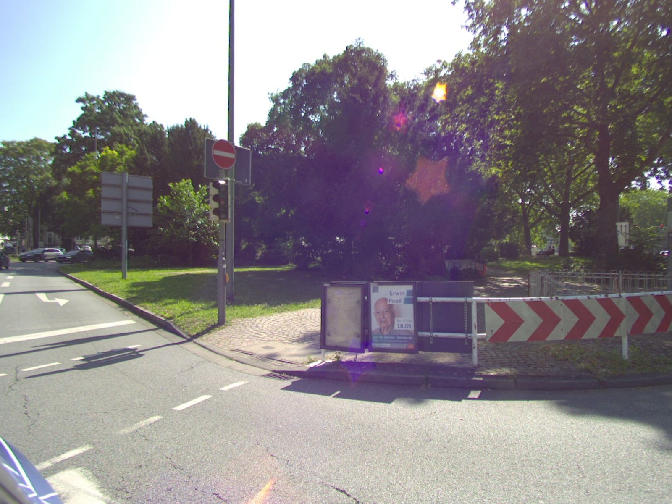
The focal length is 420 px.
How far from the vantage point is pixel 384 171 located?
16334mm

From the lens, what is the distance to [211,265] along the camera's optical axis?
33.8m

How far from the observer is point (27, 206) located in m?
77.3

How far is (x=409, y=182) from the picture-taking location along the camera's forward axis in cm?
1879

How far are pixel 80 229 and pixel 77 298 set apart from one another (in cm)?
2228

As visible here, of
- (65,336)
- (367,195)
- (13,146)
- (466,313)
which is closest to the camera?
(466,313)

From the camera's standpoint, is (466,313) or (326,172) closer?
(466,313)

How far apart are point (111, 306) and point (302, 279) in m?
8.02

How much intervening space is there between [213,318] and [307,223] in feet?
28.8

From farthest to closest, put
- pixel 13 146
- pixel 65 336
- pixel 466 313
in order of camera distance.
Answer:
pixel 13 146 > pixel 65 336 > pixel 466 313

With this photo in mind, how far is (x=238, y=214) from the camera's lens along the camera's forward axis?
35.5 m

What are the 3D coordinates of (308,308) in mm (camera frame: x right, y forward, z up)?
(-667, 10585, -1374)

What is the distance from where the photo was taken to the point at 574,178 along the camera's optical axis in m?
40.1

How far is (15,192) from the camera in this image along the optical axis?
70537 millimetres

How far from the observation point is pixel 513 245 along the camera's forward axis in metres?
38.2

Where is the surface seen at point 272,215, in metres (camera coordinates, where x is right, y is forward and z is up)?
(-3.31, 22.26, 1.87)

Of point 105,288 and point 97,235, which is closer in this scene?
point 105,288

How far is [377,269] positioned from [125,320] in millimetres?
10120

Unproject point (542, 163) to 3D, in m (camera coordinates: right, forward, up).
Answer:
(8.77, 17.57, 3.67)

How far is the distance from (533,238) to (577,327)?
246 ft

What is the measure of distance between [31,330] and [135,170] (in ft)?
94.5

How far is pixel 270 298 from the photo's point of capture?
12.8 meters

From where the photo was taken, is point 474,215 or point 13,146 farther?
point 13,146
